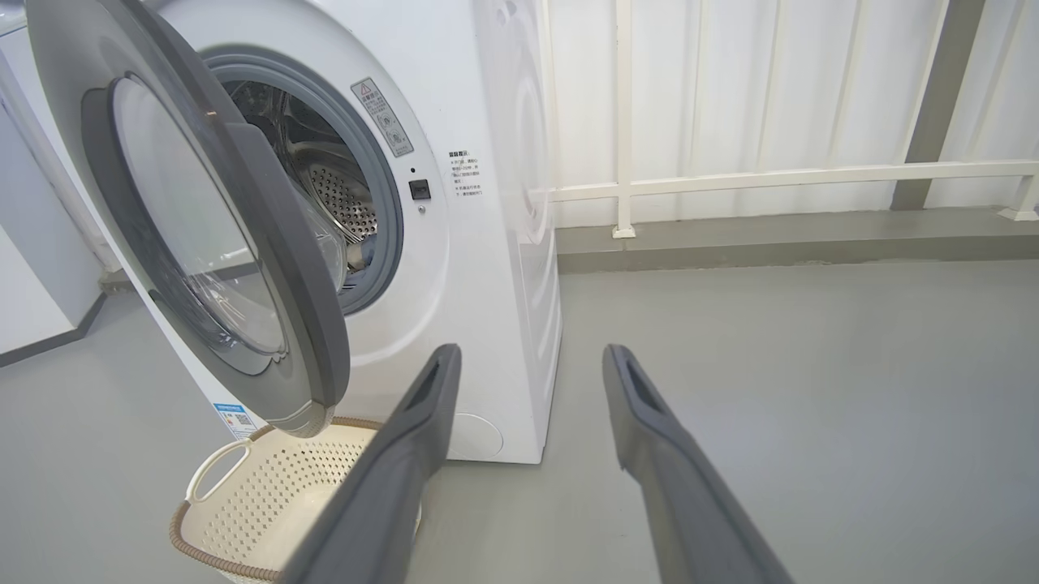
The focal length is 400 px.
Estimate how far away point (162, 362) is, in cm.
102.6
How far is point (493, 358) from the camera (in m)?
0.487
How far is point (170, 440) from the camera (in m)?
0.759
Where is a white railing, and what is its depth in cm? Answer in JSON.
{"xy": [899, 171], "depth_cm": 91.2}
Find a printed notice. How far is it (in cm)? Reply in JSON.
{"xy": [463, 161], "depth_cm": 38.4}
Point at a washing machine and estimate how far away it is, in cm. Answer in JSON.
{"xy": [247, 167], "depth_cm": 22.9}
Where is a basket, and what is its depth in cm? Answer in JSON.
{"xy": [239, 526], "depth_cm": 53.1}
